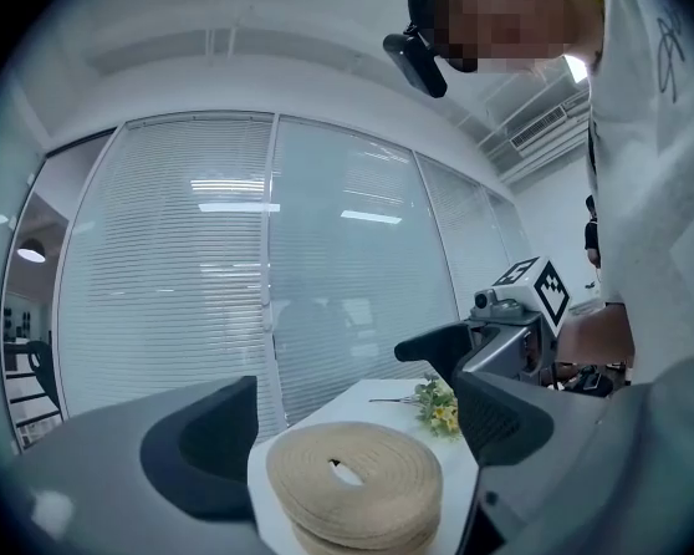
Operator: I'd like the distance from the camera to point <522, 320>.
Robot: approx. 121 mm
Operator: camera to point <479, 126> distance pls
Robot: approx. 2036 mm
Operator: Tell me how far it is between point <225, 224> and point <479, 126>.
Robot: approx. 3565 mm
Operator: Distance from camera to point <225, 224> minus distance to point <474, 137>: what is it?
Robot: approx. -1487 mm
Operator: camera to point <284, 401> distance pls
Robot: approx. 637 mm
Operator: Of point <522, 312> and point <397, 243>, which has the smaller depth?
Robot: point <522, 312>
